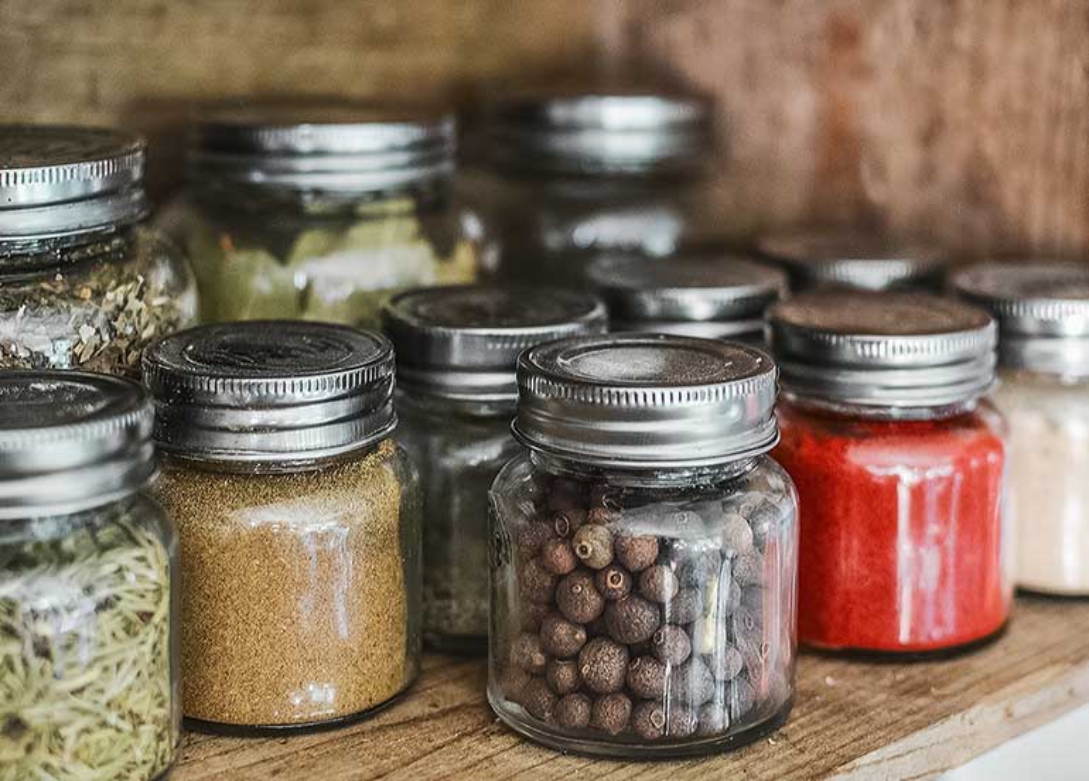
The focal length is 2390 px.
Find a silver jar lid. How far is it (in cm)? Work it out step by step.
Location: (647, 399)
Endpoints: (519, 396), (774, 402)
Span in the image = √((774 - 519)² + (402 - 396)²) = 255 px
Actual span ≈ 4.2 cm
Depth = focal length × actual span / span in the image = 2390 × 4.2 / 255 = 39.4 cm
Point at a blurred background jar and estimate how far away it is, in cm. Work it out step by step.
Location: (466, 425)
Endpoints: (437, 645), (485, 286)
Span in the image = √((485 - 437)² + (645 - 286)²) = 362 px
Actual span ≈ 6.6 cm
Depth = focal length × actual span / span in the image = 2390 × 6.6 / 362 = 43.6 cm
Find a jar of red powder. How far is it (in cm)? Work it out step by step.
Location: (893, 470)
Endpoints: (870, 294), (915, 651)
Span in the image = √((915 - 870)² + (651 - 294)²) = 360 px
Actual span ≈ 6.5 cm
Depth = focal length × actual span / span in the image = 2390 × 6.5 / 360 = 43.2 cm
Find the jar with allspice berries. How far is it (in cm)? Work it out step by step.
Location: (645, 551)
Endpoints: (641, 754), (645, 334)
Span in the image = √((645 - 641)² + (754 - 334)²) = 420 px
Actual span ≈ 6.9 cm
Depth = focal length × actual span / span in the image = 2390 × 6.9 / 420 = 39.3 cm
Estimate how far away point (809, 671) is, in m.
0.44
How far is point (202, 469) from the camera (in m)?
0.40
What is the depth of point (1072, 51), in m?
0.50
